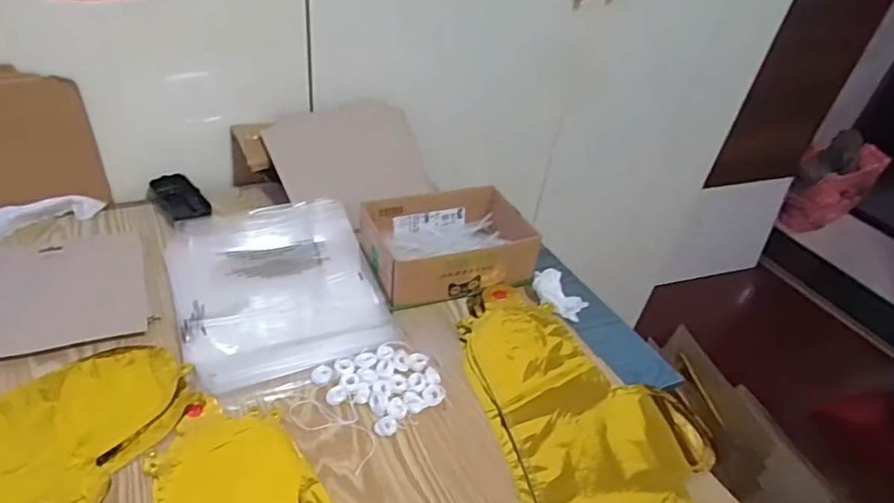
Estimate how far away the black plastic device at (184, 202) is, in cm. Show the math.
Edge pixels: (161, 176), (196, 219)
Physical size ≈ 7.4 cm
Size in the image = √((196 - 161)² + (219 - 176)²) = 55 px
Focal length ≈ 560 px
Depth = focal length × physical size / size in the image = 560 × 7.4 / 55 = 75.3 cm
